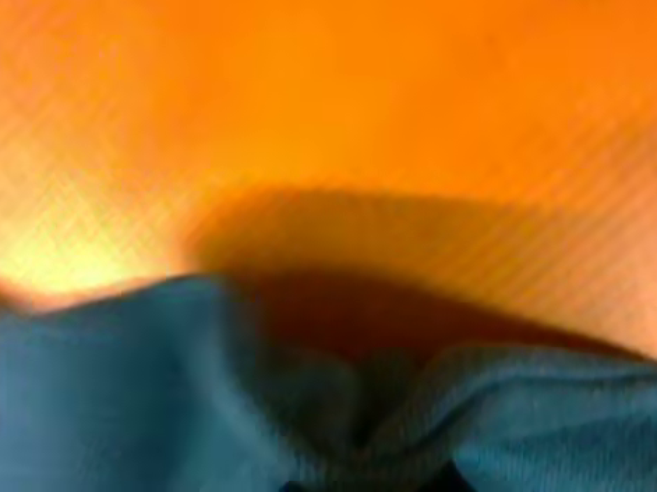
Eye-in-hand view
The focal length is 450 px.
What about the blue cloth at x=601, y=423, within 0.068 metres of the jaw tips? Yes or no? Yes
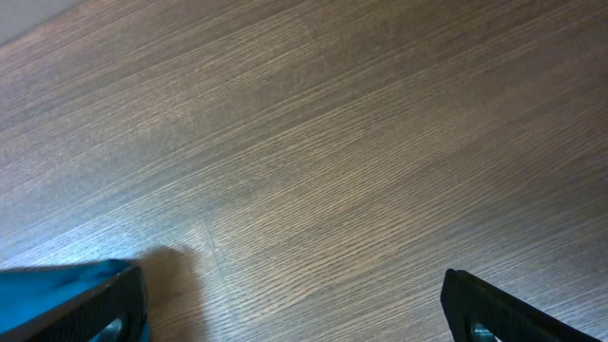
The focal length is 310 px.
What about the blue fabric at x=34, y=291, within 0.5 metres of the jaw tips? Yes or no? Yes
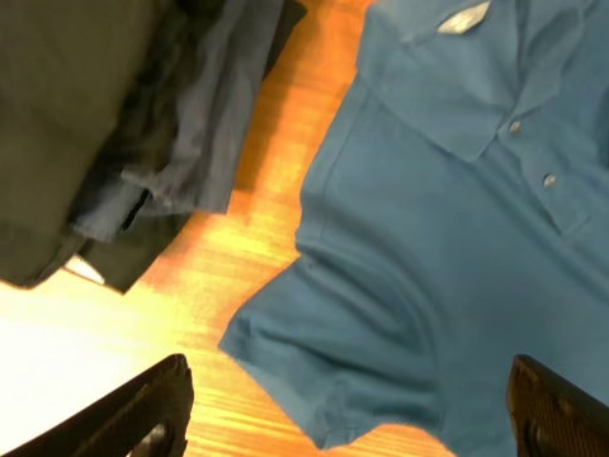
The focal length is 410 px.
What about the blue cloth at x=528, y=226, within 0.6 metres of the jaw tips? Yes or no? Yes
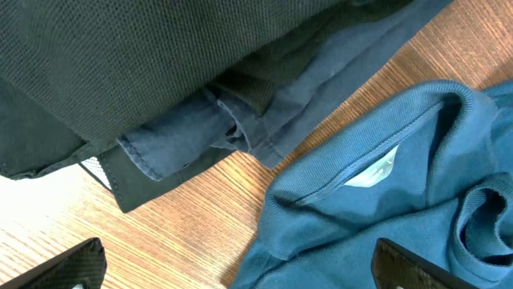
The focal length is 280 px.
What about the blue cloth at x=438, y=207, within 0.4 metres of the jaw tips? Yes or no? Yes
